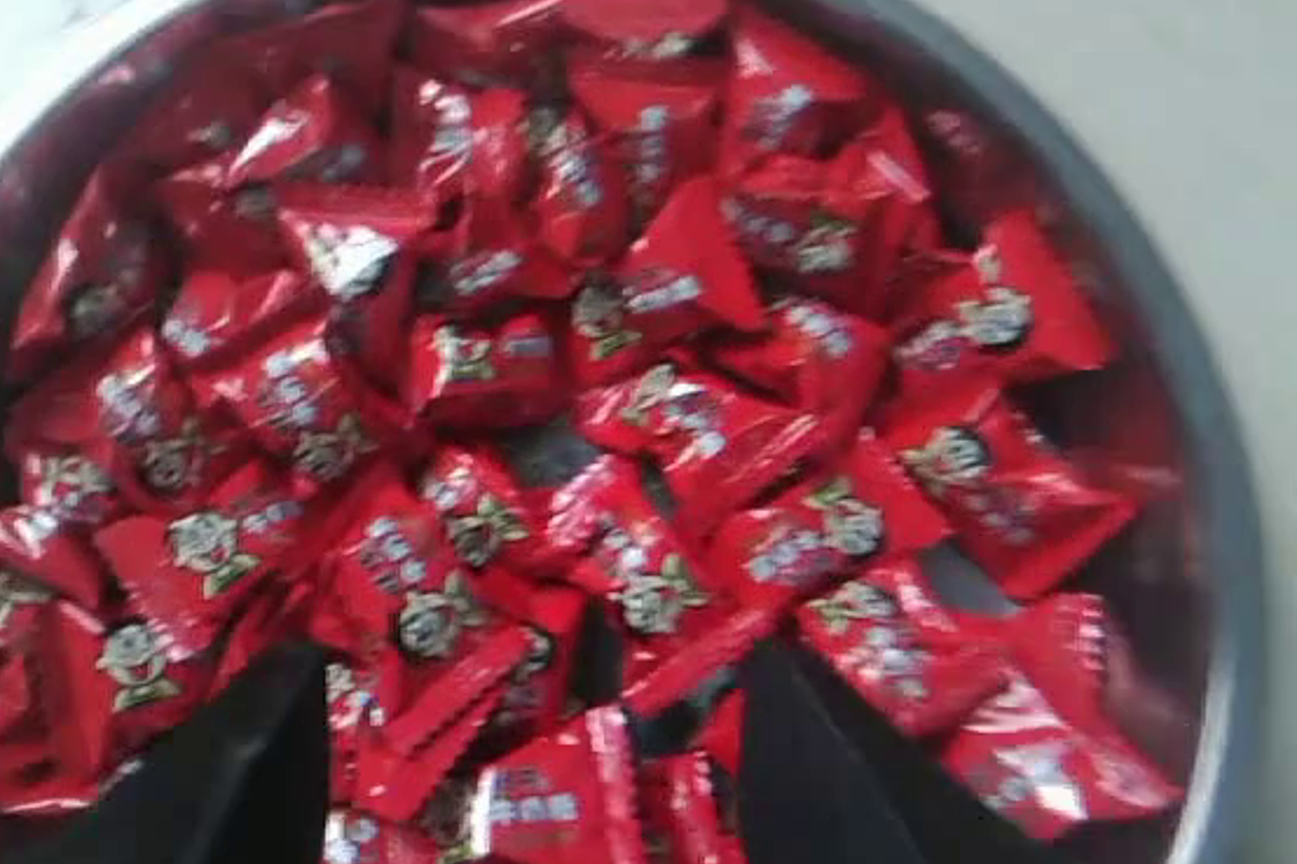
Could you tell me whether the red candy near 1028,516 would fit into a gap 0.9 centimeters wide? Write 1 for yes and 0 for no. 0
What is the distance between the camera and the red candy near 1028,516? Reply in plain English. From the lens, the red candy near 1028,516 is about 20.2 centimeters away.
